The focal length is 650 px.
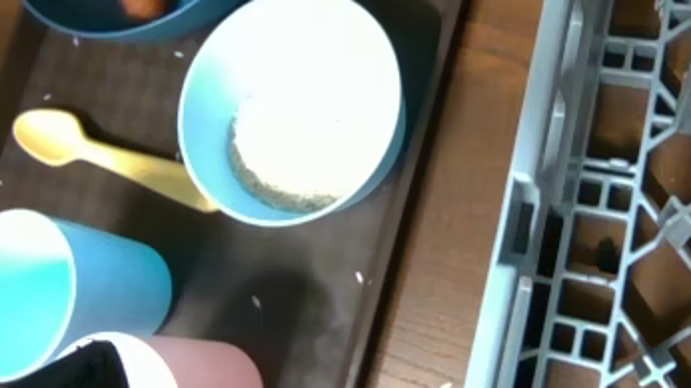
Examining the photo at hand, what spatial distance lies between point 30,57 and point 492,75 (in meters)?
0.316

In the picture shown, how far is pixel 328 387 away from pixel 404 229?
8.9 centimetres

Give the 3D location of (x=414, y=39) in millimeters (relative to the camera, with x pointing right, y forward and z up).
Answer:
(39, 352, 85)

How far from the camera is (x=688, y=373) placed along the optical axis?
274 mm

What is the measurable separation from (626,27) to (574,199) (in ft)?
0.303

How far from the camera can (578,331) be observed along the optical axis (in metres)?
0.280

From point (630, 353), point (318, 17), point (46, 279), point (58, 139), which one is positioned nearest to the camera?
point (630, 353)

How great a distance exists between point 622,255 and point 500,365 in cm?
10.0

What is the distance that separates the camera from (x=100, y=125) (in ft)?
1.404

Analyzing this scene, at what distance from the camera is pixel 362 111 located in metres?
0.344

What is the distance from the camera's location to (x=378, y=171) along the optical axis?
1.024ft

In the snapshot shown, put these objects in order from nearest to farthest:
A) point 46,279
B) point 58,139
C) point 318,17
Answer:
point 318,17 < point 46,279 < point 58,139

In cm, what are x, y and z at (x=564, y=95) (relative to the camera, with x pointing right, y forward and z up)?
(8.7, 24.7, 3.9)

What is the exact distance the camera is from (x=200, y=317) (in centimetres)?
37.6

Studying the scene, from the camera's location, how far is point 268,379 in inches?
13.93

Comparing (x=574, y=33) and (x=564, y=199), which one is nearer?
(x=574, y=33)

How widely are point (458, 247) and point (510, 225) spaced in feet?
0.340

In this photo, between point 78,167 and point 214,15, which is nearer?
point 214,15

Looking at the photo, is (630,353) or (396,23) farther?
(396,23)

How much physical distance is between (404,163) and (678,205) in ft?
0.500

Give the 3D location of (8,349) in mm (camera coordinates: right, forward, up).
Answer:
(-159, 339, -73)

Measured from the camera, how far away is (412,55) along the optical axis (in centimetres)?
35.1

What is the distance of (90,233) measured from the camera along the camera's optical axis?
0.347 m
